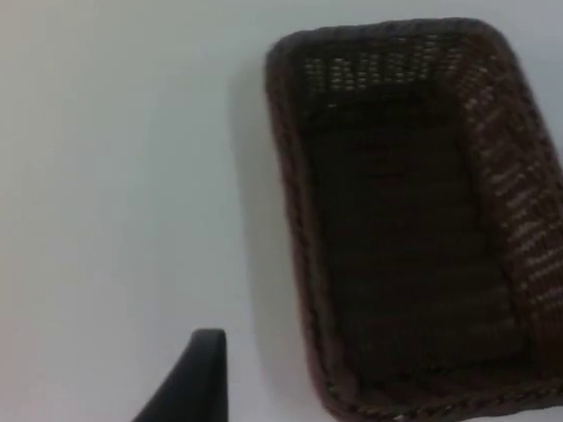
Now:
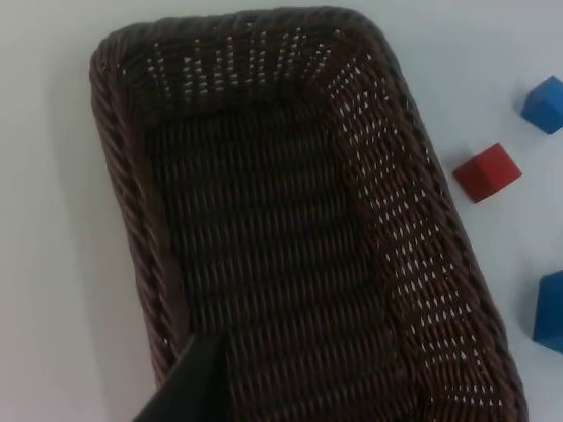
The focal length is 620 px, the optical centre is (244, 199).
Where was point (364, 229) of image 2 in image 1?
[485, 203]
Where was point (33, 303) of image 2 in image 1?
[211, 235]
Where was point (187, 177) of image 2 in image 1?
[332, 152]
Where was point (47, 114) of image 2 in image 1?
[229, 103]
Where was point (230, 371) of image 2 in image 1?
[359, 301]
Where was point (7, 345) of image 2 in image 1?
[191, 262]
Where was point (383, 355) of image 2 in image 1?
[497, 306]
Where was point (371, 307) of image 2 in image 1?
[488, 266]
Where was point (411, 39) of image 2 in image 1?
[540, 54]
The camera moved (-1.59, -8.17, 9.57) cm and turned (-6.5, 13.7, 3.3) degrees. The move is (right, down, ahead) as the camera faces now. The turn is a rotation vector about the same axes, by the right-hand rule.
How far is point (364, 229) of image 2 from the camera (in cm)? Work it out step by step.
Same point in image 1: (485, 203)
Lens distortion: small
With the camera's turn undone = (485, 203) rotated by (6.5, -13.7, -3.3) degrees = (325, 125)
Parallax in y = 125 − 229 = -104 px
Pixels from centre = 125 − 199 = -74 px
Depth = (focal length × move down − pixels from centre × move ahead) / parallax = (620 × (-8.17) − (-74) × 9.57) / (-104) = (-5065.4 − (-708.18)) / (-104) = -4357.22 / (-104) = 41.9 cm
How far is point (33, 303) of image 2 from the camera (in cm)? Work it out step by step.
Same point in image 1: (211, 235)
Lens distortion: small
With the camera's turn undone = (211, 235) rotated by (6.5, -13.7, -3.3) degrees = (58, 171)
Parallax in y = 171 − 303 = -132 px
Pixels from centre = 171 − 199 = -28 px
Depth = (focal length × move down − pixels from centre × move ahead) / parallax = (620 × (-8.17) − (-28) × 9.57) / (-132) = (-5065.4 − (-267.96)) / (-132) = -4797.44 / (-132) = 36.3 cm
